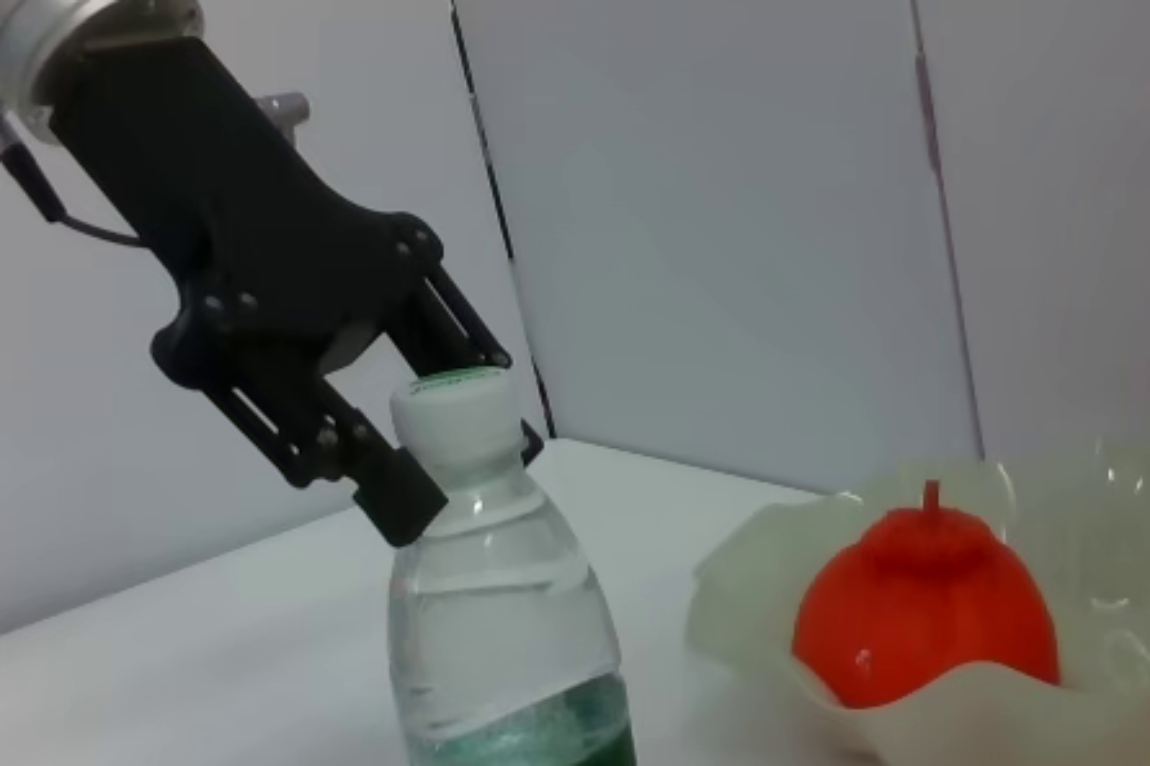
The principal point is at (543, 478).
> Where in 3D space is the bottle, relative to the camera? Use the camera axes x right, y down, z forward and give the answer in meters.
[-0.008, 0.054, 0.381]
